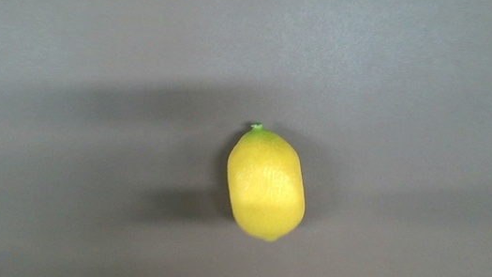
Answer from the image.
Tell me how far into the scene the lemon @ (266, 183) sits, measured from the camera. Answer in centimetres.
around 26.2 cm
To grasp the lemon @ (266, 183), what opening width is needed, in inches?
around 2.2 in
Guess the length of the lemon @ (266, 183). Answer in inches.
around 3.7 in
